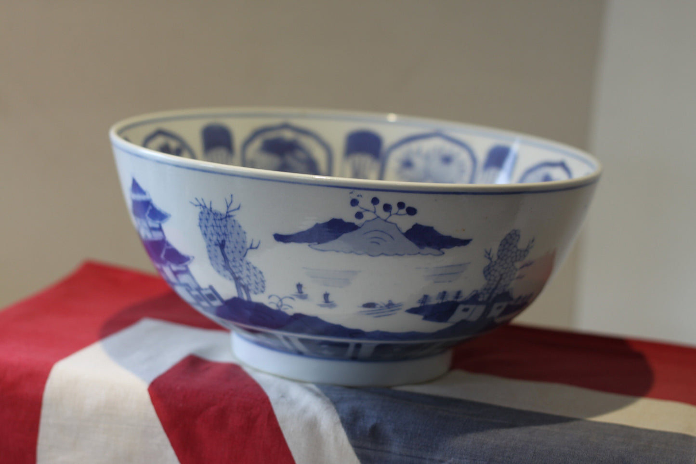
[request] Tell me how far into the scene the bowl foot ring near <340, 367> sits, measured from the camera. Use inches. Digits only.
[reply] 20.2
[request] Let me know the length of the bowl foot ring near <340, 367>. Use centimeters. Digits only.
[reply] 11.5
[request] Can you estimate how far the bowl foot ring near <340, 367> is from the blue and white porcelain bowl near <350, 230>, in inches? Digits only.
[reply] 4.1
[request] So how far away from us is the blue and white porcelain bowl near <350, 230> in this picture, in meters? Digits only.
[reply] 0.442
